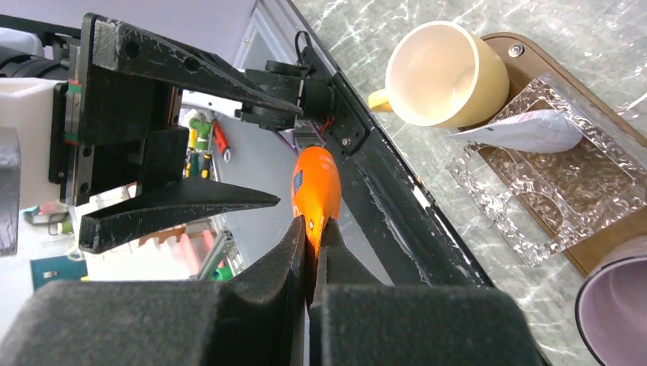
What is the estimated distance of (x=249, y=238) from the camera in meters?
0.77

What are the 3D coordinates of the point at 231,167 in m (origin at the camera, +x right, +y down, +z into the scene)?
(-0.236, -0.034, 0.799)

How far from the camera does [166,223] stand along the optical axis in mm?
200

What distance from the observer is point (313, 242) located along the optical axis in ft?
0.37

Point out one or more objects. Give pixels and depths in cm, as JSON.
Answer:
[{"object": "toothpaste", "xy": [317, 187], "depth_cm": 16.3}, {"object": "white sachet", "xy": [526, 133], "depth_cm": 17.1}]

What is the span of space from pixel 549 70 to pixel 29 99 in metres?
0.36

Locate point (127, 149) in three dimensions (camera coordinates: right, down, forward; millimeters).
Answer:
(-123, -20, 200)

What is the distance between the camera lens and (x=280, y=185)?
0.65 meters

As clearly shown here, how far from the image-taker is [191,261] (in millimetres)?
2469

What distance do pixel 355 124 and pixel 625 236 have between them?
0.33 meters

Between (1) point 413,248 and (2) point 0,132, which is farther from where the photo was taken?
(1) point 413,248

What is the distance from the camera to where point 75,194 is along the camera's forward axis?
0.547 ft

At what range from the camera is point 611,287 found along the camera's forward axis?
0.852 feet

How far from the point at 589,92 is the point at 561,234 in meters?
0.13

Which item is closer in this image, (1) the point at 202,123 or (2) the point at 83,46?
(2) the point at 83,46

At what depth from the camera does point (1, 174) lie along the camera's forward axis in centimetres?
12.4

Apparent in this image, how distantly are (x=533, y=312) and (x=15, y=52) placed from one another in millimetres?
469

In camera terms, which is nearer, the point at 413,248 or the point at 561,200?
the point at 561,200
